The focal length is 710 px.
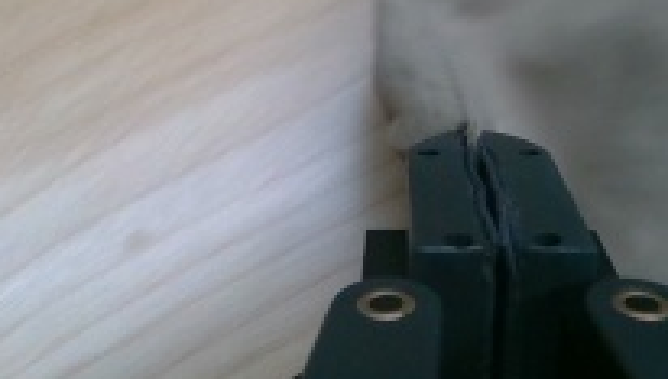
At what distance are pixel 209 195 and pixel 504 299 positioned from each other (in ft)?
0.226

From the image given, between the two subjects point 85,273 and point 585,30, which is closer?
point 85,273

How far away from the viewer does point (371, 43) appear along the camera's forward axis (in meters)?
0.148

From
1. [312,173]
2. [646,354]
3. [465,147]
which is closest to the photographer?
[646,354]

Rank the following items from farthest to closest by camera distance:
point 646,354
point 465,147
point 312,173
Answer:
point 312,173 → point 465,147 → point 646,354

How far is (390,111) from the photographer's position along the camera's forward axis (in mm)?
137

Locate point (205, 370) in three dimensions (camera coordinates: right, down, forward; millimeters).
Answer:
(-21, 30, 122)

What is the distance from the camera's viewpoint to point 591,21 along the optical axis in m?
0.152

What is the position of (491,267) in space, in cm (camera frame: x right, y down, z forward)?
(1.8, 0.9, 8.0)

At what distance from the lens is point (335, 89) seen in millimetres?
144

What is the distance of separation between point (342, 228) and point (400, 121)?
23 millimetres

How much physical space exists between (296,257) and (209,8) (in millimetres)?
58

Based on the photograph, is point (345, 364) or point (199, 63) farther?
point (199, 63)

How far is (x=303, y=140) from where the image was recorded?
13.9 cm

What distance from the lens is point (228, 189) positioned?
5.32 inches

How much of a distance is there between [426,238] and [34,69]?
0.318 ft

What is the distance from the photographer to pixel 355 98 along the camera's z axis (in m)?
0.142

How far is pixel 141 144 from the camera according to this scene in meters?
0.138

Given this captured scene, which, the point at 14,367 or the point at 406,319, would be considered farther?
the point at 14,367

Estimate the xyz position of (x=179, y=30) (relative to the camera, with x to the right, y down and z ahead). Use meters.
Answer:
(-0.031, -0.033, 0.148)

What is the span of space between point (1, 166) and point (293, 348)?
63mm

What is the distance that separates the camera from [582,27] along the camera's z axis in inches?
5.94

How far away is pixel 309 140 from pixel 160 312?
0.137 feet
